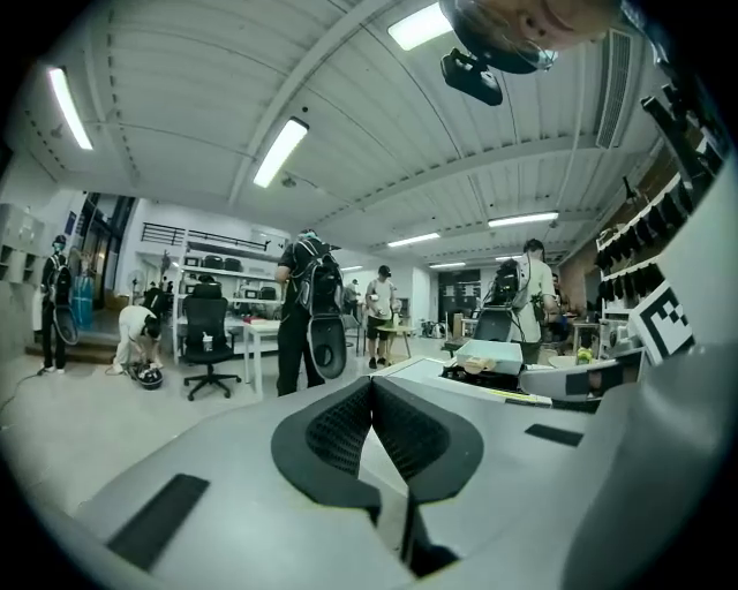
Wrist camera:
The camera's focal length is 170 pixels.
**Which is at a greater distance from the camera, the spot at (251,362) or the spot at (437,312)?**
spot at (437,312)

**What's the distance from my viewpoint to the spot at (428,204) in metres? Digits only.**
3.22

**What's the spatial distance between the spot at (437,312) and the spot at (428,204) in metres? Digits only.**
4.11

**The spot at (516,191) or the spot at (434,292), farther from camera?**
spot at (434,292)

